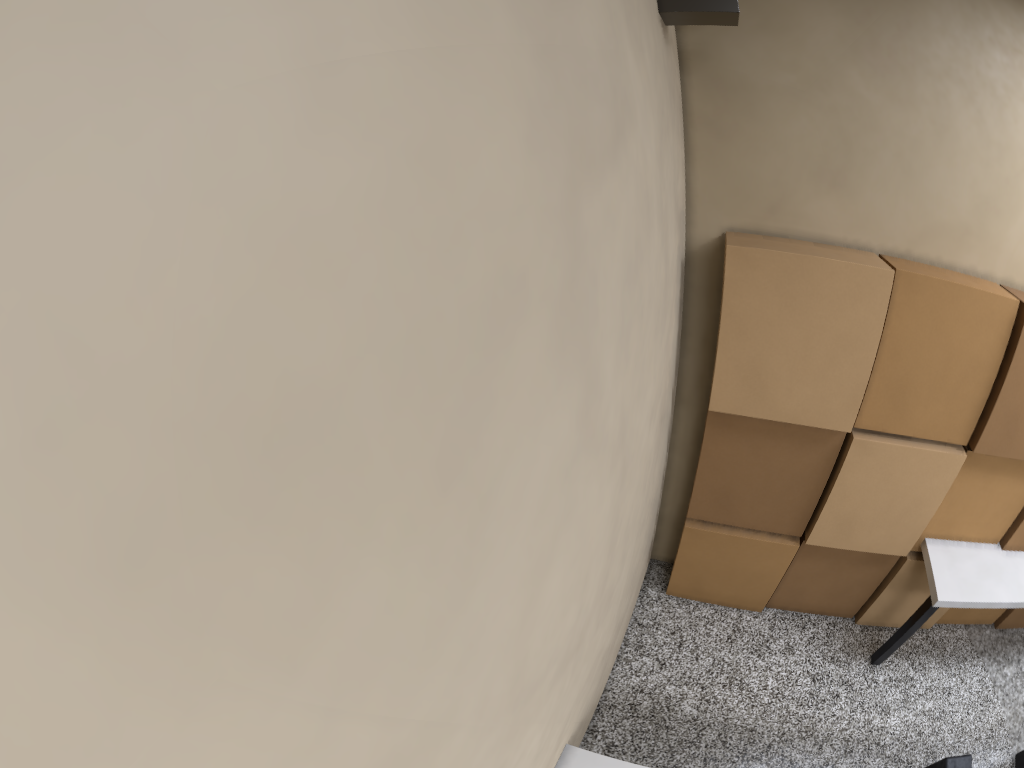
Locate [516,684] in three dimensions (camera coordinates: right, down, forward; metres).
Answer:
(0.005, 0.344, 0.414)

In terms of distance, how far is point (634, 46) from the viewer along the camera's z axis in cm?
51.6

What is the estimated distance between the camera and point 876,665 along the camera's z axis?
1.38m

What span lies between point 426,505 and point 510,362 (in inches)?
4.35

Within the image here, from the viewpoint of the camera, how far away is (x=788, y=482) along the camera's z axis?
1.52 m

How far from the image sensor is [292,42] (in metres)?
0.10

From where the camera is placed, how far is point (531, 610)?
411 millimetres

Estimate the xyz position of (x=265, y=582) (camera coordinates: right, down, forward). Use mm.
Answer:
(-89, 72, 127)

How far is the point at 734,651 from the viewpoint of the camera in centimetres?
175.2

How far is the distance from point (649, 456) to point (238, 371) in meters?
1.17

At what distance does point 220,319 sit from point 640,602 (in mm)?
2510

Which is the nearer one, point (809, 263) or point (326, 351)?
point (326, 351)

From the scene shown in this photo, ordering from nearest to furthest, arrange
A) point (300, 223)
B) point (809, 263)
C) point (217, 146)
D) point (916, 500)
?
point (217, 146) < point (300, 223) < point (809, 263) < point (916, 500)

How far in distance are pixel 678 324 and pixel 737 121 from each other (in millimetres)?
765

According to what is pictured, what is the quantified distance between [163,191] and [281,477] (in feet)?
0.33

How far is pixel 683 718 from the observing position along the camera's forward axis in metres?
1.51

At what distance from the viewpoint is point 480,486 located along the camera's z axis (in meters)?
0.27

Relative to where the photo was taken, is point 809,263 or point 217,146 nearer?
point 217,146

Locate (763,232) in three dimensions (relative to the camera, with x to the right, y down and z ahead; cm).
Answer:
(88.8, -53.5, 128.9)

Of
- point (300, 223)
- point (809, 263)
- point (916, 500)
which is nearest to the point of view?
point (300, 223)

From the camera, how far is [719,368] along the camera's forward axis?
1.40 metres

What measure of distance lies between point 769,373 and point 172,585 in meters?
1.58

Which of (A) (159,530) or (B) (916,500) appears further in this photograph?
(B) (916,500)
